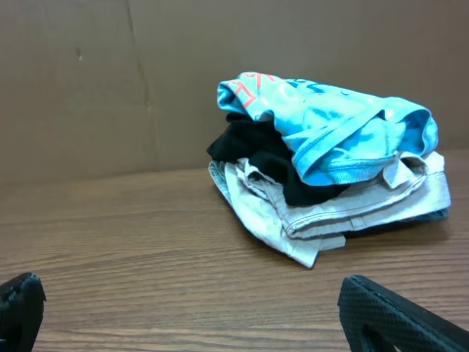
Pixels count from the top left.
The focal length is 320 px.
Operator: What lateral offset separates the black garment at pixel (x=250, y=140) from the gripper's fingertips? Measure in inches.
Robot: right by 3.1
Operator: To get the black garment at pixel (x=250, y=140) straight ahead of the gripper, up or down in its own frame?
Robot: down
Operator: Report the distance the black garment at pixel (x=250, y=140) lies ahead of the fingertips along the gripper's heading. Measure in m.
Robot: 0.344
